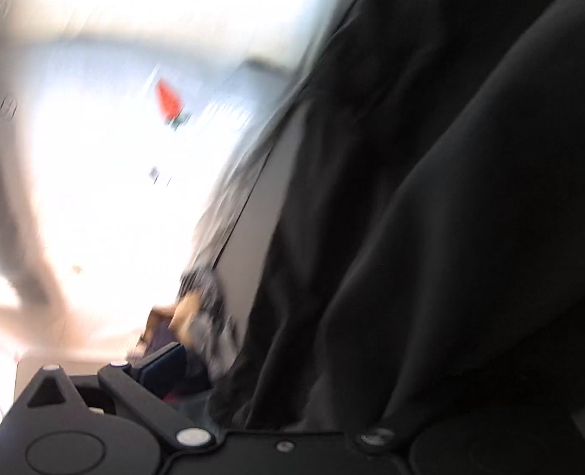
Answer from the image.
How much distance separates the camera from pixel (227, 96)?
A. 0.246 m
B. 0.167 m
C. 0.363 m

C

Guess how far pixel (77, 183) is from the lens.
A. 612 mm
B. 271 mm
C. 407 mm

C

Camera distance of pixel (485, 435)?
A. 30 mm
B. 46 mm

B

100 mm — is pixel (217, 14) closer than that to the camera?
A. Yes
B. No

B

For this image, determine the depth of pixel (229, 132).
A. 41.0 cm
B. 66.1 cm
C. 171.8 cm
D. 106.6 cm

A

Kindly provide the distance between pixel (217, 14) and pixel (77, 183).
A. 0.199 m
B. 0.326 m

B

